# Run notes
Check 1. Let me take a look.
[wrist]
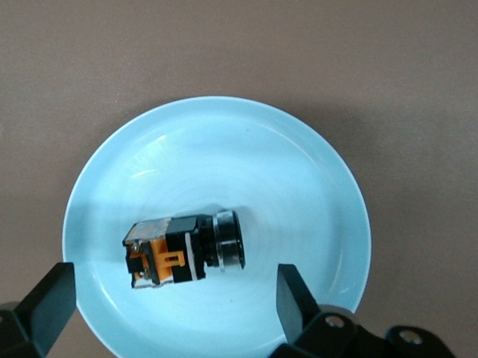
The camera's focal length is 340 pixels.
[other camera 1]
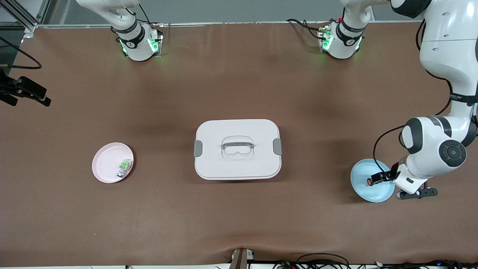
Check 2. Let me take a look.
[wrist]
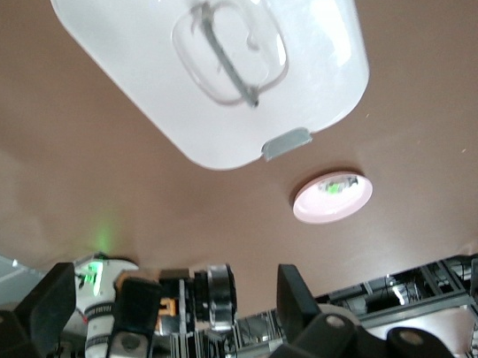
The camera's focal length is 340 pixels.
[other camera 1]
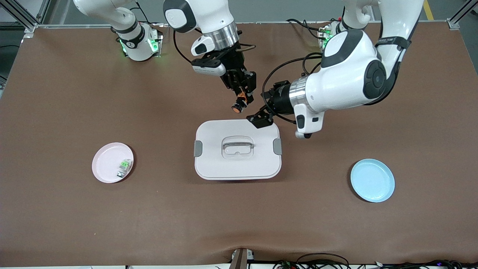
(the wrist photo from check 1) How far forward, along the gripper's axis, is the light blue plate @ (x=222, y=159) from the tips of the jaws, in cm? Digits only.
5

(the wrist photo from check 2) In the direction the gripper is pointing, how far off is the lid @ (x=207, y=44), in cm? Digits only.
18

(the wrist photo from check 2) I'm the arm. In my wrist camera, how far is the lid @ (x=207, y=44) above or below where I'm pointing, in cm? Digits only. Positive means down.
-15

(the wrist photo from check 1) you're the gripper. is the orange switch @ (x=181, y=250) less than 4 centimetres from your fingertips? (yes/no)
Yes

